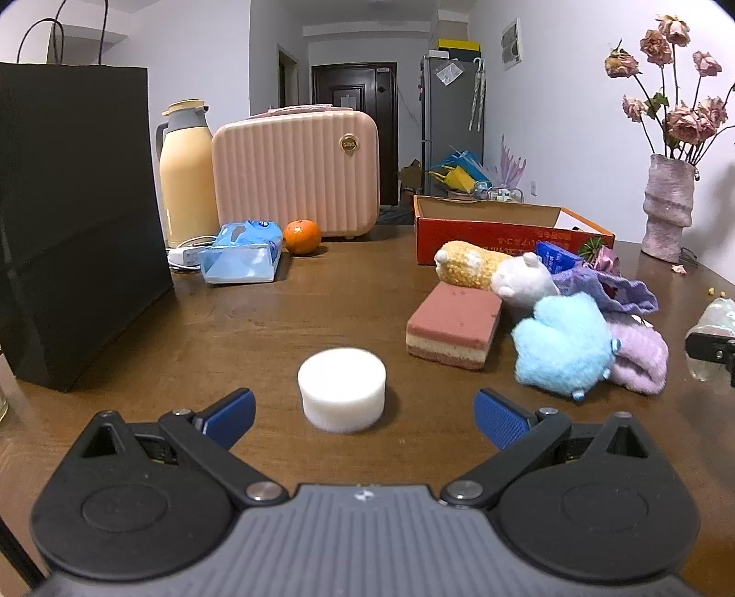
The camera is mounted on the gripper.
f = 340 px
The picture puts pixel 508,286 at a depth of thirty centimetres.
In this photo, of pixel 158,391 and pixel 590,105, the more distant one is pixel 590,105.
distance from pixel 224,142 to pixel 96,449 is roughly sixty centimetres
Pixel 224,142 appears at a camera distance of fifty-three centimetres.
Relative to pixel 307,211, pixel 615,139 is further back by thirty-five centimetres.
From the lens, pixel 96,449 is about seven centimetres away.
